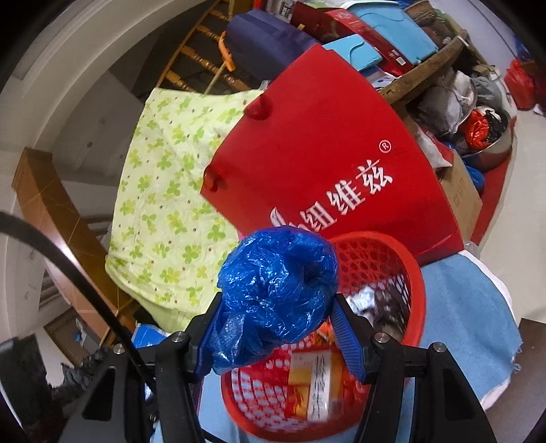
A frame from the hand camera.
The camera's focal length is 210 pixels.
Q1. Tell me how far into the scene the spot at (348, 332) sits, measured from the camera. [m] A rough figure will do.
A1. 0.08 m

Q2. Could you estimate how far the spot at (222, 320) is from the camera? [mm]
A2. 92 mm

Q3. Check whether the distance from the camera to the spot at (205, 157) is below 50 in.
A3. yes

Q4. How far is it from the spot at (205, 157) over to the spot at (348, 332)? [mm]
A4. 853 mm

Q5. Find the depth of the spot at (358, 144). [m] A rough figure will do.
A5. 0.20 m

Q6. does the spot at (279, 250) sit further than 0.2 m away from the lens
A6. no

